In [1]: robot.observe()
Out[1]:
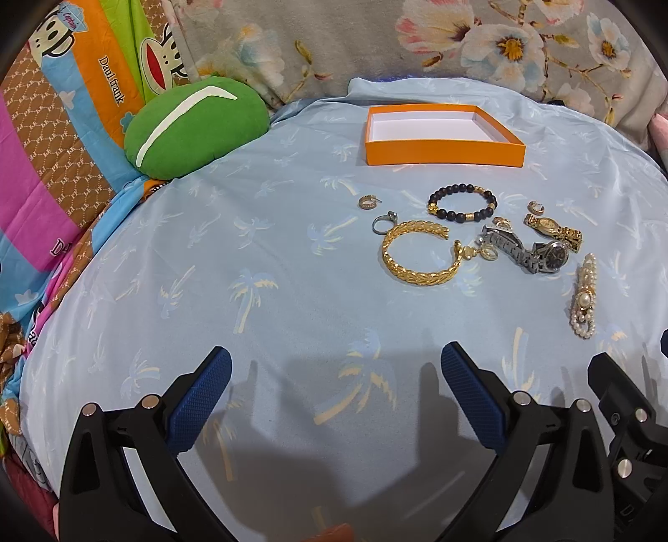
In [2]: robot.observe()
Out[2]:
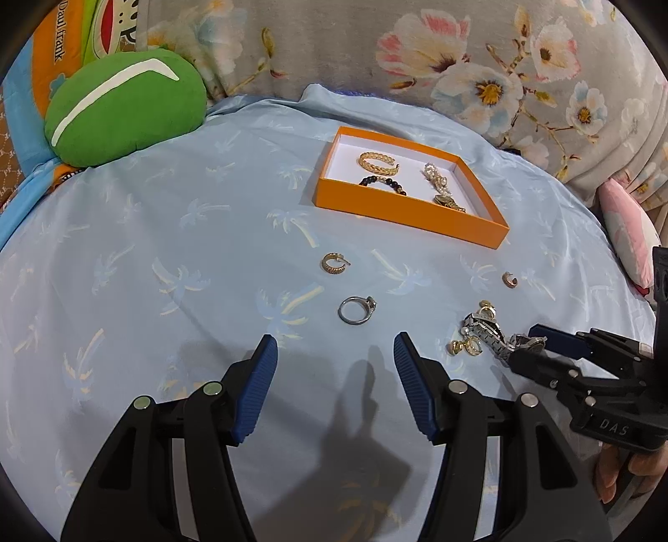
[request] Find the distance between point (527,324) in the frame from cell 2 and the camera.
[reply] 17.8 centimeters.
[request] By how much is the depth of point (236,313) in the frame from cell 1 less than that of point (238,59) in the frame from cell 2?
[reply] 20.0 centimeters.
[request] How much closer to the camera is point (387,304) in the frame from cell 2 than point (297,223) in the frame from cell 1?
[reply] 6.0 centimeters.
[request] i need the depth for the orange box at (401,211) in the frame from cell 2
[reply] 23.3 centimeters.
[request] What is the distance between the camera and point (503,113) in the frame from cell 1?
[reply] 34.2 centimeters.
